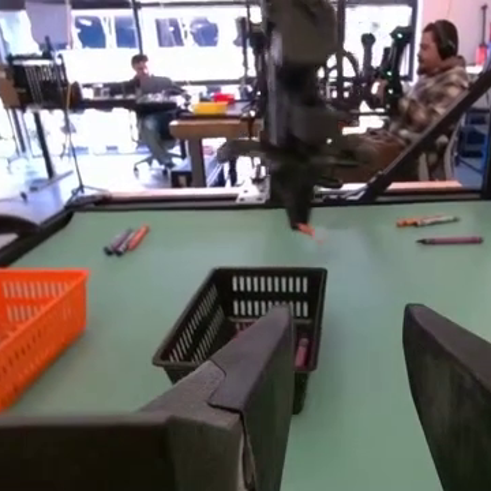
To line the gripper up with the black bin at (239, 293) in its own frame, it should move 8.1 cm to the left and 14.0 cm down.
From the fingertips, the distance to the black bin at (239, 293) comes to 34.7 cm.
